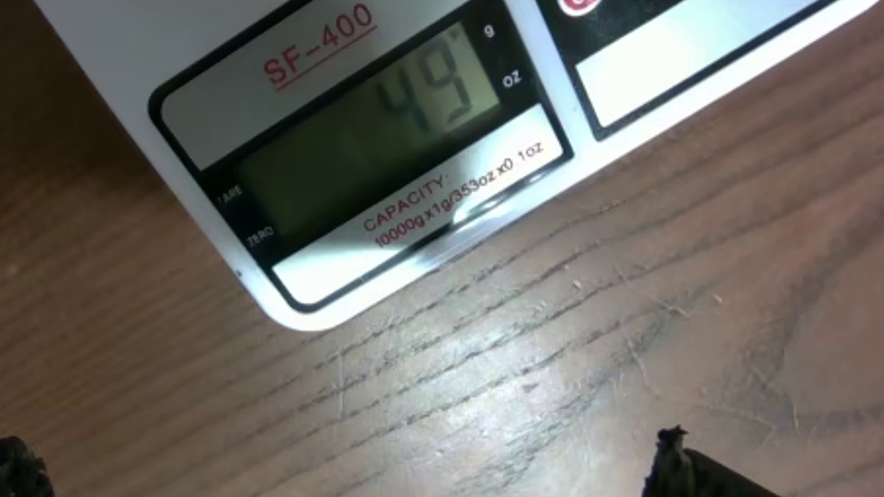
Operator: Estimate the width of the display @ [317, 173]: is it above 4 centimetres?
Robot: No
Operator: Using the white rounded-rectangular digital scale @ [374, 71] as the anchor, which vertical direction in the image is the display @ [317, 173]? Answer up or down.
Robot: Down
